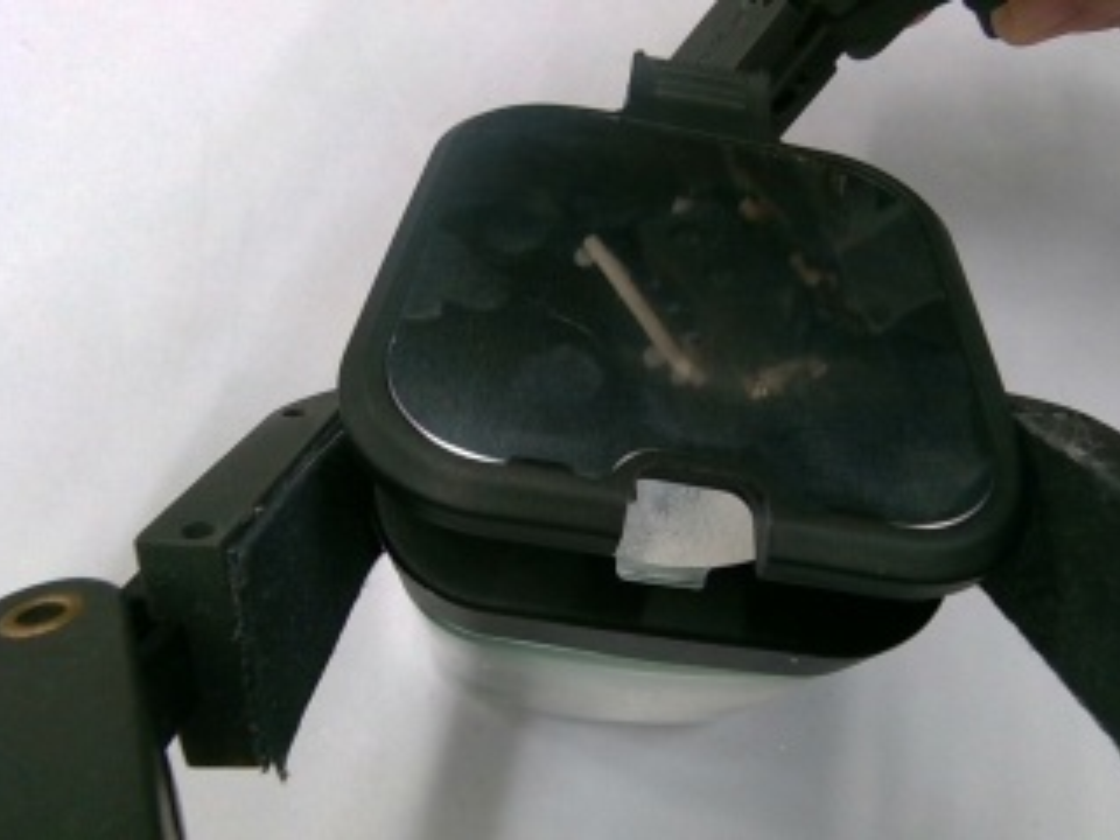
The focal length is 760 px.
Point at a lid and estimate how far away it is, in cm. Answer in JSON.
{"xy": [670, 313], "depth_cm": 8.6}
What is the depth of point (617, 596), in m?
0.081
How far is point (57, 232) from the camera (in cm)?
20.1
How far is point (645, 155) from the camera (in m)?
0.099
